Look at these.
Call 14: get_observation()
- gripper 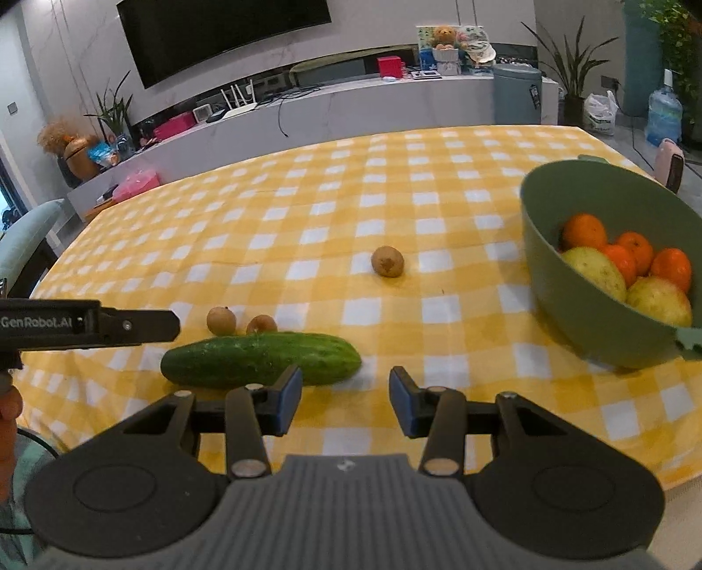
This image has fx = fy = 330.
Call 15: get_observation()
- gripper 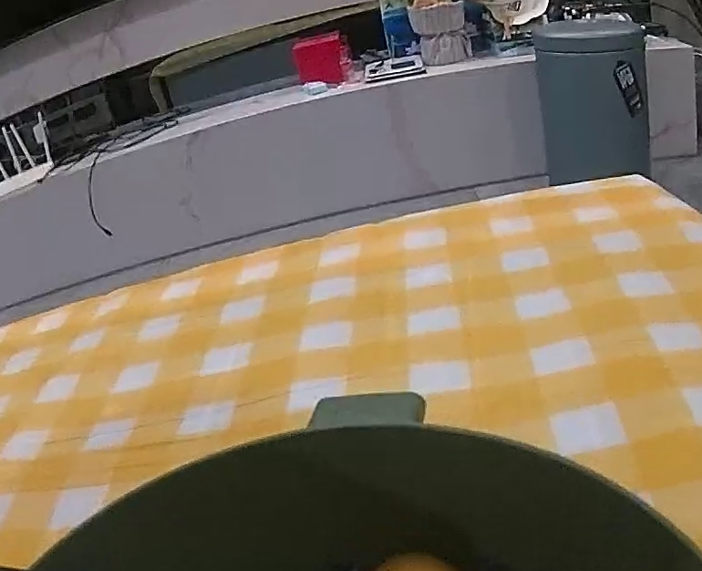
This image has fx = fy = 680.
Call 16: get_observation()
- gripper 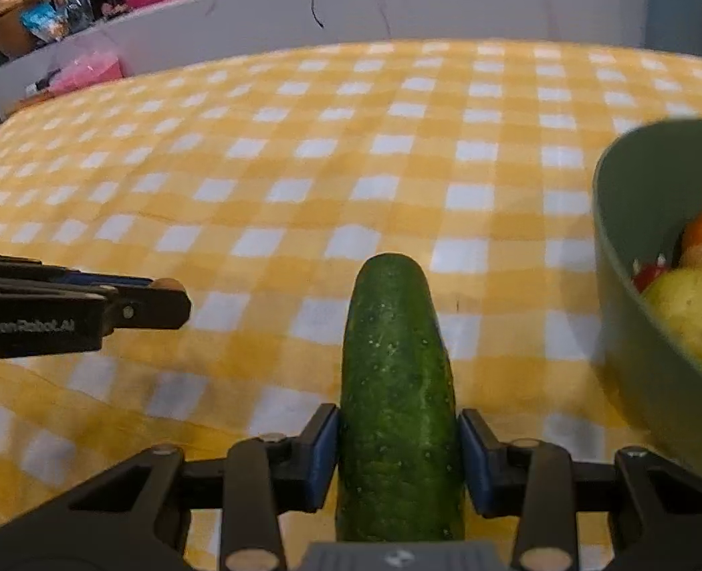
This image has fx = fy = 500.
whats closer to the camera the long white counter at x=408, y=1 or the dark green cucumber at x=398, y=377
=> the dark green cucumber
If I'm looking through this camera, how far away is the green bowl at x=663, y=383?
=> roughly 14.0 cm
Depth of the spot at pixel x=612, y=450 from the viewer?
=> roughly 17.8 cm
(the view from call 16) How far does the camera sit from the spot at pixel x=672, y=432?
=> roughly 15.2 cm
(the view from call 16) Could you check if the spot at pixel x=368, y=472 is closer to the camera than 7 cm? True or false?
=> false
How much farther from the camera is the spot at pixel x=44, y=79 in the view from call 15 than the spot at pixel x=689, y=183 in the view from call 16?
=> 157.9 cm
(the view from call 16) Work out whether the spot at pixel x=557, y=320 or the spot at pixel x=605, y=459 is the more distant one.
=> the spot at pixel x=557, y=320
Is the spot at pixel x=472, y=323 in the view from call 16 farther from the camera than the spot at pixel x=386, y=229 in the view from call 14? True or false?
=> false
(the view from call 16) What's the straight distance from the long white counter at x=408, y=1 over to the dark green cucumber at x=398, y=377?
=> roughly 168.6 cm
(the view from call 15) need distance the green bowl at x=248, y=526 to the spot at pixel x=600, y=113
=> roughly 139.5 cm
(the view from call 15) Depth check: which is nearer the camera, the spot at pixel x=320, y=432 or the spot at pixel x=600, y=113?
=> the spot at pixel x=320, y=432
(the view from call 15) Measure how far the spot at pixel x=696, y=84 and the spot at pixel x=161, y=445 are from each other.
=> roughly 180.7 cm
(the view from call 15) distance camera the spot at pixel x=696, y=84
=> roughly 166.7 cm
